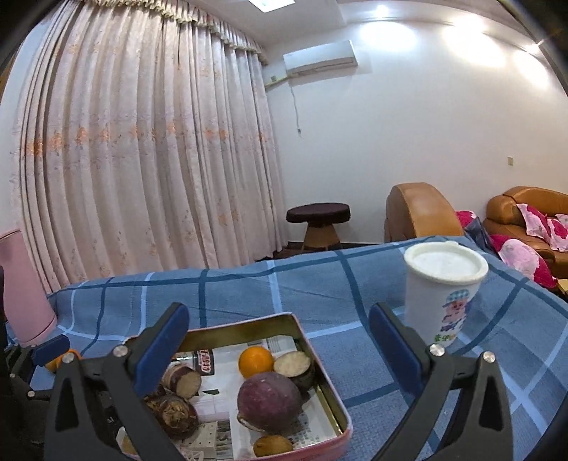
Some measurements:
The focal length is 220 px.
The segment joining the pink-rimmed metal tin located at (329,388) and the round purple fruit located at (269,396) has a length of 1.7 inches.
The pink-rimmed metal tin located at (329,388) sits 4.9 inches from the camera.
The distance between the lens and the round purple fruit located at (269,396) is 4.8 inches.
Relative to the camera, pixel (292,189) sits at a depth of 100.3 inches.
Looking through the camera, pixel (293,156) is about 94.7 inches away.
